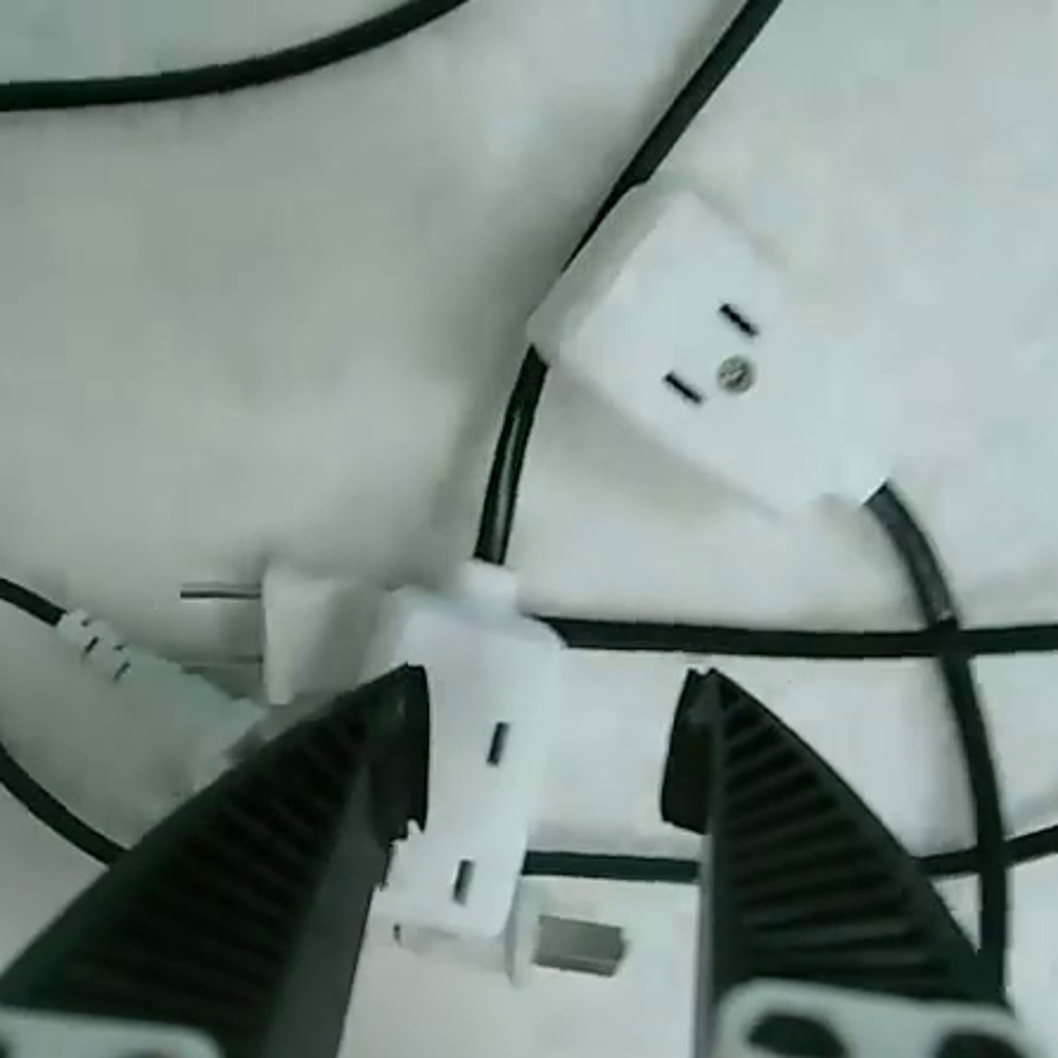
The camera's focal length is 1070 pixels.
Wiping the photo from its left edge toward its right edge, which gets reached sooner, the plug at (670, 319) or the white socket block at (492, 663)? Answer: the white socket block
To bring the white socket block at (492, 663) toward the plug at (670, 319), should the gripper drag it rightward in the image? Answer: yes
